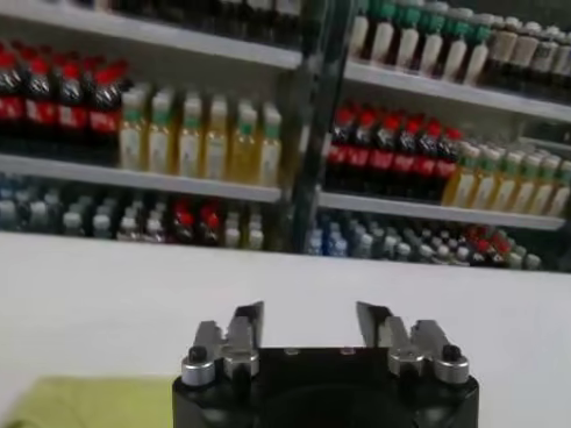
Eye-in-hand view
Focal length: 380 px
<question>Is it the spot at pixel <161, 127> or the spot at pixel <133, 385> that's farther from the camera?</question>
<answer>spot at pixel <161, 127></answer>
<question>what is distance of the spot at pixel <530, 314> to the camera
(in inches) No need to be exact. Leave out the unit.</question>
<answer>22</answer>
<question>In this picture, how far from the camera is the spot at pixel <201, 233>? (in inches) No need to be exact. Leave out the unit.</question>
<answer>43</answer>
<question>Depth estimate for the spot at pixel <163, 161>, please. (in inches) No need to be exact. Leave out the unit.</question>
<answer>39</answer>
